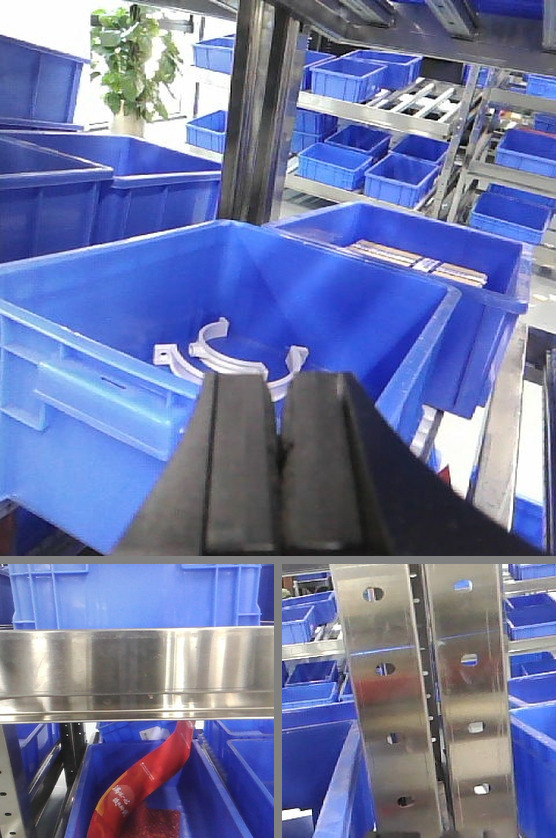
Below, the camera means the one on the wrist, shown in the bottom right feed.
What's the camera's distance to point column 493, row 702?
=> Approx. 35.6 cm.
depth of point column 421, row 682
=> Approx. 34.2 cm.
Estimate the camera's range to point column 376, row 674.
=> Approx. 33.7 cm.
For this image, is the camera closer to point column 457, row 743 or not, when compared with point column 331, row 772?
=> Yes.
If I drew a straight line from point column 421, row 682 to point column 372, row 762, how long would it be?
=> Approx. 6.6 cm.
